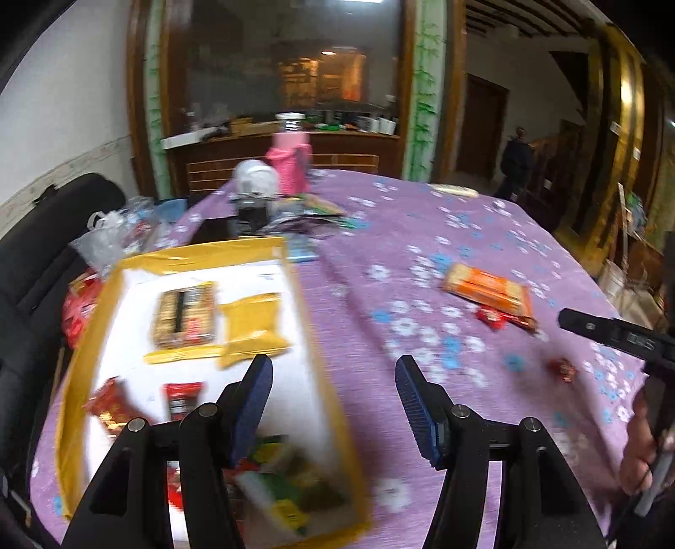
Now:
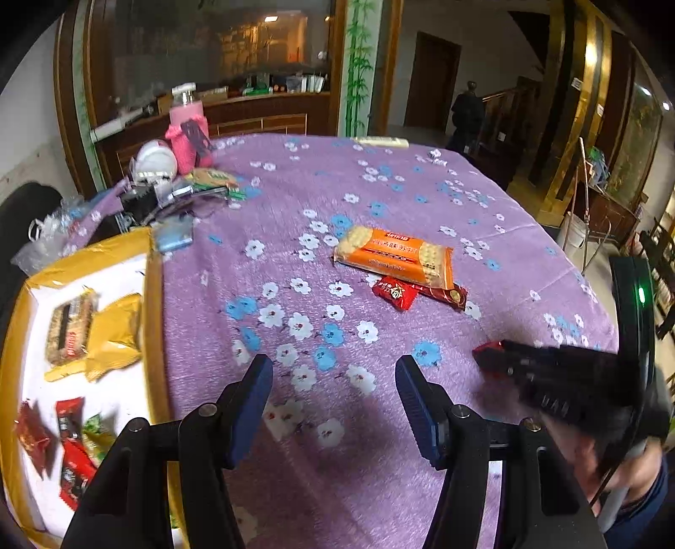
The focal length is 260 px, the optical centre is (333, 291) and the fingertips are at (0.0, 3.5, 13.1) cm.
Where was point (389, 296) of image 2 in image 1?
[487, 319]
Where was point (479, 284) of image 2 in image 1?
[544, 316]
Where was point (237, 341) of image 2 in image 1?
[388, 342]
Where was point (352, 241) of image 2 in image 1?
[457, 275]
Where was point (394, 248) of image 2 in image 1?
[489, 283]
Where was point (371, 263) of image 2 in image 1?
[474, 294]
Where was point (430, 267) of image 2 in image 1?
[516, 299]
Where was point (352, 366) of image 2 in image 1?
[469, 368]
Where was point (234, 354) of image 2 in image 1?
[385, 353]
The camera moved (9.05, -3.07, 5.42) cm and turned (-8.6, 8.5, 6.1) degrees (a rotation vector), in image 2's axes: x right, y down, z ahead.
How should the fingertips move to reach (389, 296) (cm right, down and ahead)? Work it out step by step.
In image 1: (487, 319)
Lens distortion: too large to triangulate
Depth ≈ 23.7 cm
Right of the camera = (x - centre x) × depth / focal length = (389 - 333) × 23.7 / 260 = 5.1 cm
Down from the camera = (y - centre y) × depth / focal length = (296 - 291) × 23.7 / 260 = 0.5 cm
From the fingertips = (right, down, depth) - fingertips = (5.1, 0.5, 23.7) - (0.0, 3.5, 13.1) = (5.1, -3.0, 10.6) cm
Would closing now pinch that exact spot? no
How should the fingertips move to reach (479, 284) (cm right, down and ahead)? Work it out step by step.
In image 1: (544, 316)
Lens distortion: too large to triangulate
Depth ≈ 27.1 cm
Right of the camera ≈ 17.2 cm
Down from the camera ≈ -0.9 cm
From the fingertips = (right, down, depth) - fingertips = (17.2, -0.9, 27.1) - (0.0, 3.5, 13.1) = (17.2, -4.4, 14.0) cm
Would closing now pinch that exact spot? no
